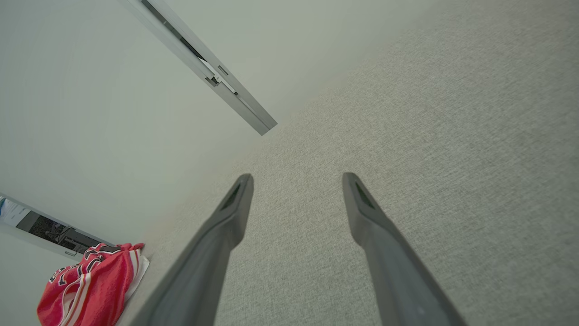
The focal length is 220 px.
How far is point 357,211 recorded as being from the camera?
0.280ft

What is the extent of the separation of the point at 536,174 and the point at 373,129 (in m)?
0.14

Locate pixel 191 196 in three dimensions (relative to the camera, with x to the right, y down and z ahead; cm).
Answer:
(-22.1, 7.9, 50.6)

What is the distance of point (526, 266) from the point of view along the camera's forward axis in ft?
0.38

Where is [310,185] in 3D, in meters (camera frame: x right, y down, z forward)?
(0.025, 0.027, 0.254)

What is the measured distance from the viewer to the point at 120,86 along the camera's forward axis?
66.6 centimetres

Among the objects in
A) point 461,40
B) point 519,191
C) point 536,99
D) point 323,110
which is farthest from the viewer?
point 323,110

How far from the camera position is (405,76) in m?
0.27

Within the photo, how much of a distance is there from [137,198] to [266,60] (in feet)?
2.53

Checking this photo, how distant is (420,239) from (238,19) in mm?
659

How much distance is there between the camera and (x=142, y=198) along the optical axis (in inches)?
36.37

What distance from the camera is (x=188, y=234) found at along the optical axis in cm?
37.7

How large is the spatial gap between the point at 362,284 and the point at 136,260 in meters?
0.42

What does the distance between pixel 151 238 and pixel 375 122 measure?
53.2 cm

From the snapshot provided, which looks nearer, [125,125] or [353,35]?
[353,35]

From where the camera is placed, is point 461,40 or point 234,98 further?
point 234,98

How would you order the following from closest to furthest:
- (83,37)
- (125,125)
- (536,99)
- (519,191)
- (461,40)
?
(519,191) < (536,99) < (461,40) < (83,37) < (125,125)

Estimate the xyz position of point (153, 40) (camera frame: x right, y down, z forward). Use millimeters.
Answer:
(-374, -334, 605)

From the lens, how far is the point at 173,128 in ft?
2.49

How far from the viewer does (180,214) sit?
0.48 meters

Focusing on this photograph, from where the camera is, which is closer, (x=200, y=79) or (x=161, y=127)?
(x=200, y=79)

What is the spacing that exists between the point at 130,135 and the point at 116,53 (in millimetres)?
266

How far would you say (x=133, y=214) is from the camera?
3.187 feet
